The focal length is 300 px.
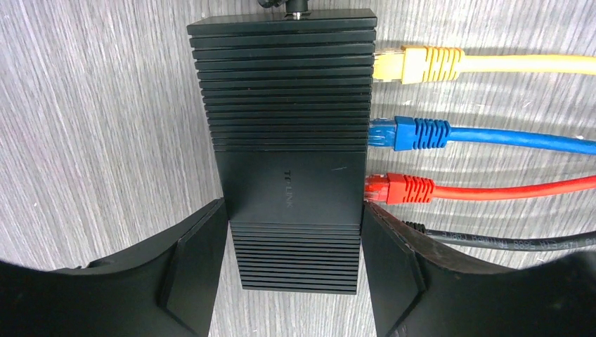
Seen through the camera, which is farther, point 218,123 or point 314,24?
point 218,123

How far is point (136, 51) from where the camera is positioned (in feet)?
0.488

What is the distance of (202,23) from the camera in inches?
4.10

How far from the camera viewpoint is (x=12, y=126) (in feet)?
0.567

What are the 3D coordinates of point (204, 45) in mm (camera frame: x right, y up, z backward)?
(-33, 43, -106)

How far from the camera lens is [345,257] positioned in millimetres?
150

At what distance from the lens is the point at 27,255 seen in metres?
0.217

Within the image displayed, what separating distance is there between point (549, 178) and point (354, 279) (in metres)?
0.116

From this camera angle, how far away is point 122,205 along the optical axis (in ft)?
0.625

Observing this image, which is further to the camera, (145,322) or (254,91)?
(254,91)

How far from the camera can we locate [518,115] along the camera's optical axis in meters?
0.146

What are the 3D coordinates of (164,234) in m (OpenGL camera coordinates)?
(-0.043, -0.021, -0.097)

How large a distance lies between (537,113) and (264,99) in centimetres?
13.2

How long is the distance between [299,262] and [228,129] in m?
0.078

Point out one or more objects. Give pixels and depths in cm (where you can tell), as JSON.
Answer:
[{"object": "black cable", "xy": [506, 242]}, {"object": "table", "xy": [92, 140], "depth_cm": 17.2}, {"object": "yellow plug", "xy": [419, 64], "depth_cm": 11.7}, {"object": "TP-Link switch", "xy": [292, 175], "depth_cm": 13.0}, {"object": "red plug", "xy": [399, 187], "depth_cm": 14.6}, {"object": "blue plug", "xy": [413, 133], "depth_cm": 12.9}]

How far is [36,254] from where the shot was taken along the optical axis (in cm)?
21.6

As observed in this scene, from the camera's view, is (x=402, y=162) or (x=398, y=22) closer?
(x=398, y=22)

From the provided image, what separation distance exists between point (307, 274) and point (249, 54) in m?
0.111
